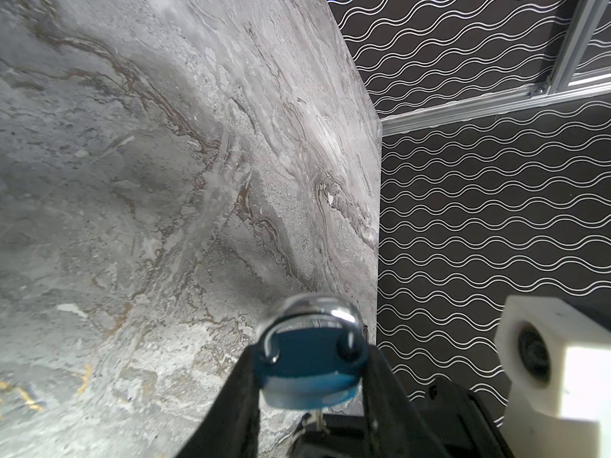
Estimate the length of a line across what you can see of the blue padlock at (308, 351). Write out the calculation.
Physical size ≈ 3.7 cm
Edges: (255, 351), (367, 351)
Apparent size = 367 − 255 = 112 px
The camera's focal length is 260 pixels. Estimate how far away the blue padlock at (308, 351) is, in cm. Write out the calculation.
Distance = focal length × physical size / apparent size = 260 × 3.7 / 112 = 8.6 cm
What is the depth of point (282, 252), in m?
0.30
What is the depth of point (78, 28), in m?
0.14
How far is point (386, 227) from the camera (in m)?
0.72
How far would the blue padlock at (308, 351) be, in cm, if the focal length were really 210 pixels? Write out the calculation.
Distance = focal length × physical size / apparent size = 210 × 3.7 / 112 = 6.9 cm
